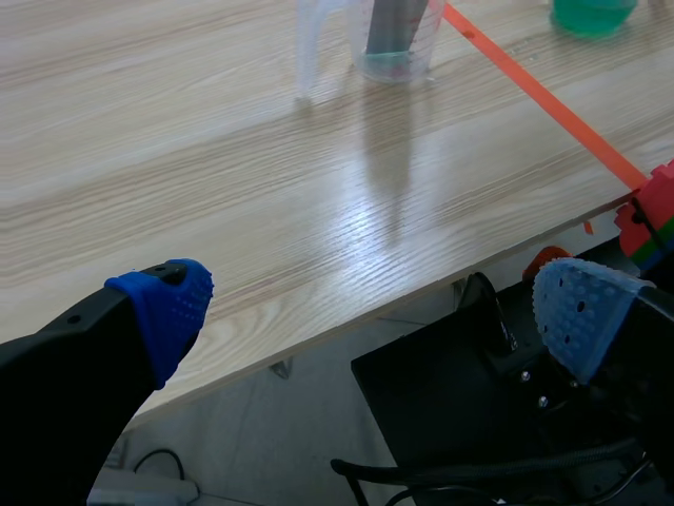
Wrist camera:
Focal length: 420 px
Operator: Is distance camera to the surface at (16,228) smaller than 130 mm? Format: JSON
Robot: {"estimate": false}
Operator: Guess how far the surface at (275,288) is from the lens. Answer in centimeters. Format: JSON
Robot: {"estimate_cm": 28.1}
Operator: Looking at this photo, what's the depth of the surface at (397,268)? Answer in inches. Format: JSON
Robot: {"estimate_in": 11.3}
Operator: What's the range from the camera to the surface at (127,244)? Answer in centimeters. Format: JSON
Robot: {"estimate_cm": 30.1}
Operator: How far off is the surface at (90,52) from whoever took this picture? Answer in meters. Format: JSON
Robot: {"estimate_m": 0.422}
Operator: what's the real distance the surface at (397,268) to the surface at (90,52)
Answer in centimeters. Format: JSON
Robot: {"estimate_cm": 39.4}
